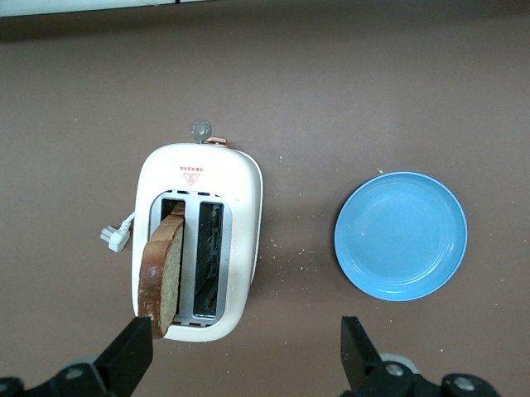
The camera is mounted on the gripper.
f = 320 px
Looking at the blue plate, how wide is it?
0.197 m
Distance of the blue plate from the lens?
0.493 m
